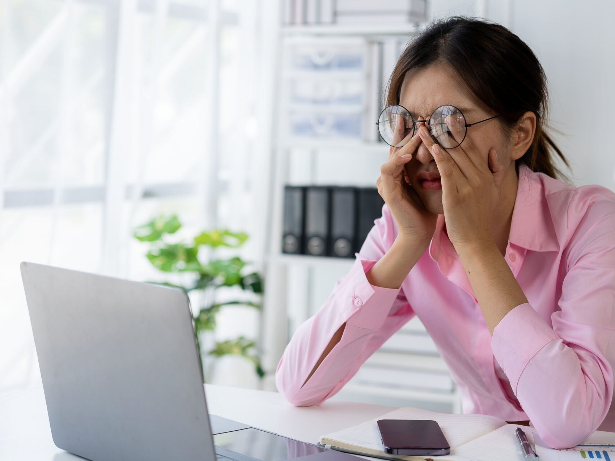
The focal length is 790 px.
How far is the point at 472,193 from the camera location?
124cm

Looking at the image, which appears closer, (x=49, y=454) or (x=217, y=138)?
(x=49, y=454)

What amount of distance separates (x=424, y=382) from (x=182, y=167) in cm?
113

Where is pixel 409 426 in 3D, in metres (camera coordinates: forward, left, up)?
(1.07, -0.14, -0.26)

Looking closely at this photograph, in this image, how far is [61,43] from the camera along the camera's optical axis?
2188 millimetres

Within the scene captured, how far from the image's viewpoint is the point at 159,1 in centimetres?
253

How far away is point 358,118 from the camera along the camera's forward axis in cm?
272

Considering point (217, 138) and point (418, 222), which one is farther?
point (217, 138)

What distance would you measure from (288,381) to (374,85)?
1.62 metres

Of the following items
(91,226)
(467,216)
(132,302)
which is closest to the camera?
(132,302)

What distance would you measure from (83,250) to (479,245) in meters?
1.49

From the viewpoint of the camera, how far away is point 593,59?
2812mm

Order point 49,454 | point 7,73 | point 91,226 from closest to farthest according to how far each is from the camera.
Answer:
point 49,454 → point 7,73 → point 91,226

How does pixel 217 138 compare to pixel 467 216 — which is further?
pixel 217 138

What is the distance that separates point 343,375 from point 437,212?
0.31m

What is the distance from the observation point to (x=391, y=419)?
111cm

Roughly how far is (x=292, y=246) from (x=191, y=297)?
43 centimetres

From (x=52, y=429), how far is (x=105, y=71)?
1.57 metres

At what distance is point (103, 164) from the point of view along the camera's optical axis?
7.86ft

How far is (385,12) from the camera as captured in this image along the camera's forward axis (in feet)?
8.64

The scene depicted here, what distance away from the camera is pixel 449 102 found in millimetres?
1258

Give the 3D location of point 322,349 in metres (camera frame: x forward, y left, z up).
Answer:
(1.27, -0.02, -0.19)

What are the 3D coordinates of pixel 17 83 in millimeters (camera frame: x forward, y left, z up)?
(2067, 752, 382)
